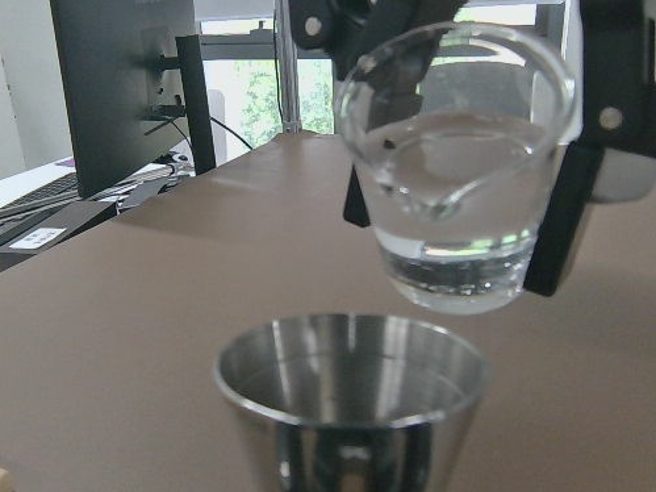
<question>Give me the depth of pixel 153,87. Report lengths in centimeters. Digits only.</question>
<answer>104.5</answer>
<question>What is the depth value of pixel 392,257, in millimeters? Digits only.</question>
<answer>165</answer>
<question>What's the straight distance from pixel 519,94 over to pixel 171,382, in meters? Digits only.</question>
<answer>0.426</answer>
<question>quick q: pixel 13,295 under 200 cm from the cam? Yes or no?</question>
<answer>Yes</answer>
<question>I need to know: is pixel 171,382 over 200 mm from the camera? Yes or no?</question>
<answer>Yes</answer>
